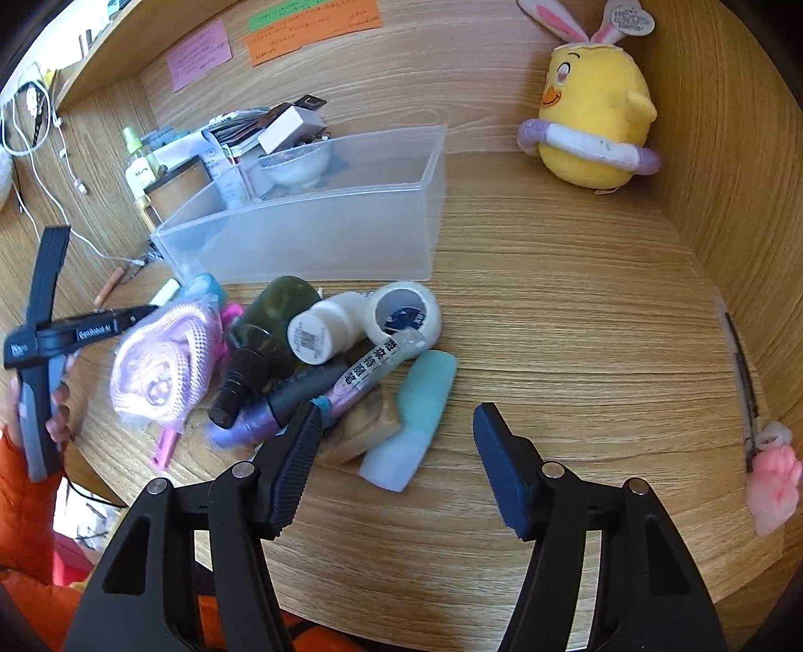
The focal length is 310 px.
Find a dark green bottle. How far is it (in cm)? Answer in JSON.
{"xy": [263, 356], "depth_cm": 14.6}
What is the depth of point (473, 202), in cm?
27.7
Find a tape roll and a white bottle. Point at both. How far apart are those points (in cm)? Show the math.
Tape roll: at (402, 304), depth ≈ 16.5 cm
White bottle: at (327, 329), depth ≈ 13.9 cm
Gap in the image plane ≈ 3.7 cm
Depth gap = 16.5 − 13.9 = 2.6 cm
Distance = √(gap in the image plane² + depth gap²) = √(3.7² + 2.6²) = 4.5 cm
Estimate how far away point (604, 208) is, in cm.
24.2
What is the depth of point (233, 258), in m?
0.233
